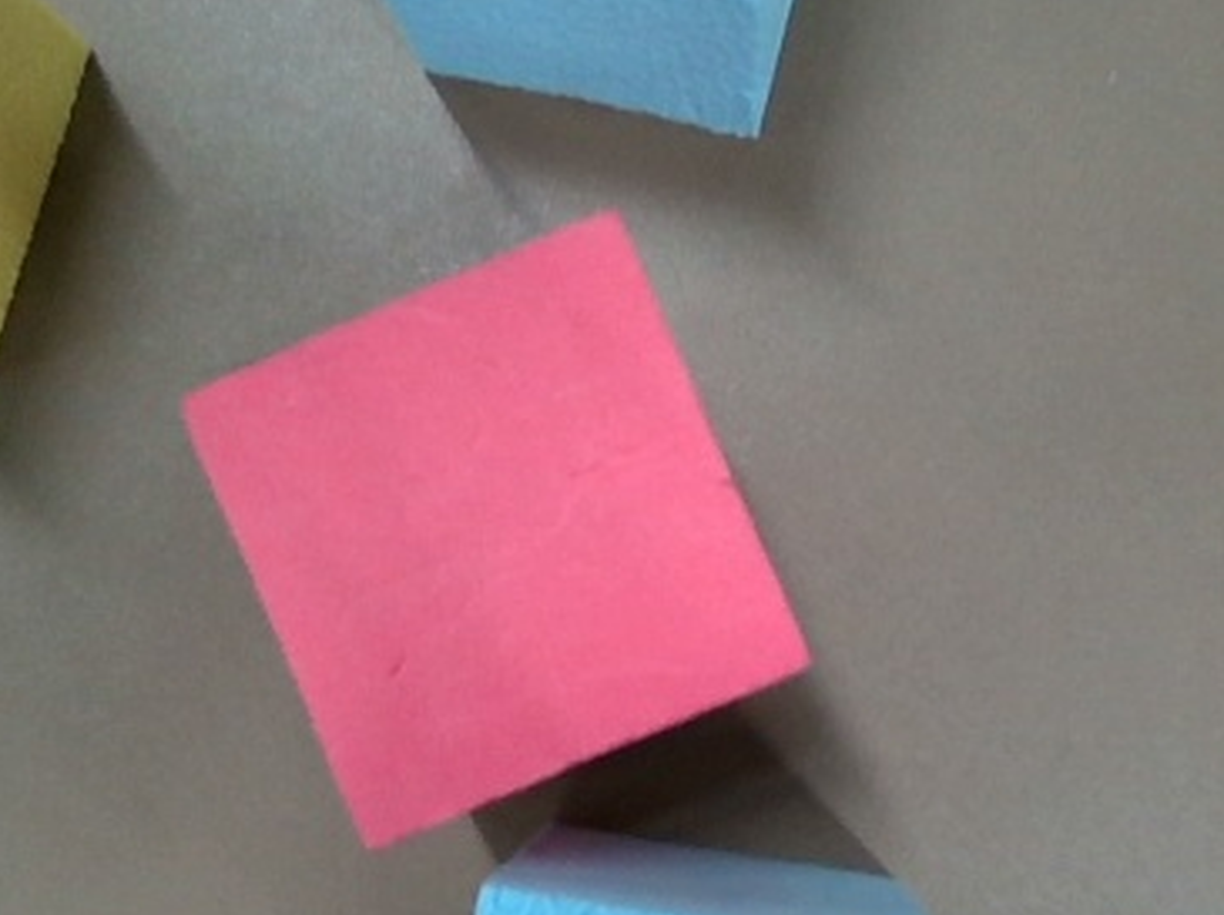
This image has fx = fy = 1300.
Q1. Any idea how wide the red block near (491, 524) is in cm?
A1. 5.8 cm

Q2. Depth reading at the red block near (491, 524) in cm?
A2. 15.7 cm

